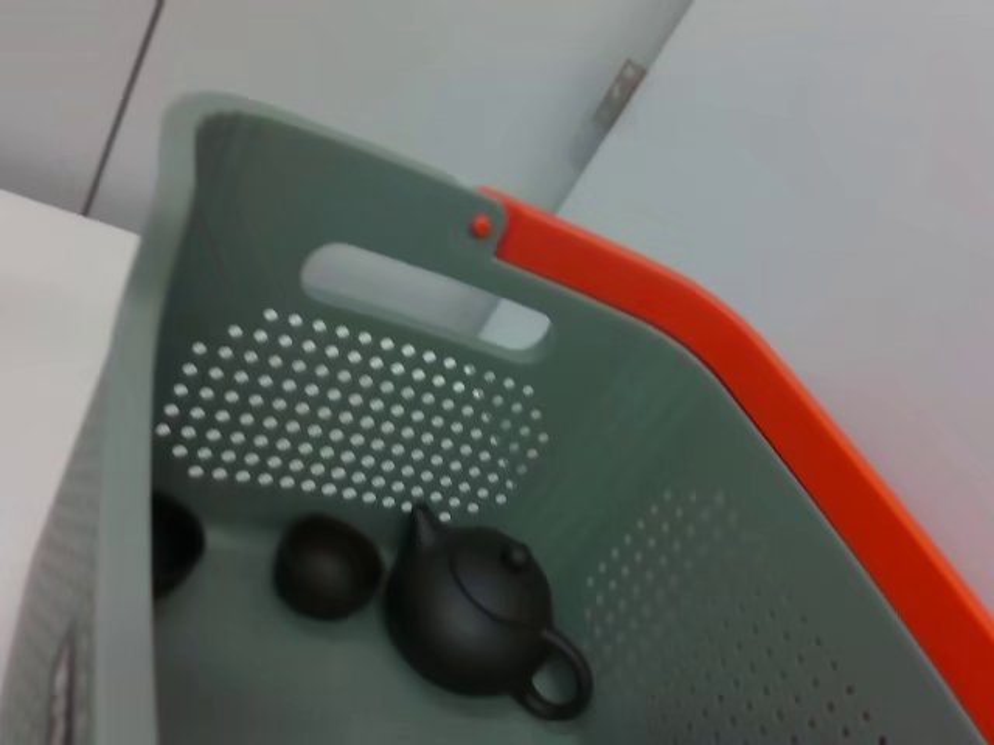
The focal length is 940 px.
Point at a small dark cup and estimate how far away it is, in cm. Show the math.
Location: (325, 568)
Endpoints: (278, 545), (374, 593)
Size in pixels = sqrt((374 - 278)^2 + (593 - 545)^2) = 107 px
Real size ≈ 4.7 cm
Distance from the camera = focal length * real size / size in pixels = 940 * 4.7 / 107 = 41.3 cm
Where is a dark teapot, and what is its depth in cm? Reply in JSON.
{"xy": [479, 618], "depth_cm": 40.6}
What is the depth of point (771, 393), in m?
0.386
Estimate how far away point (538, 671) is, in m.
0.434
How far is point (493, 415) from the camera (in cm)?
42.4
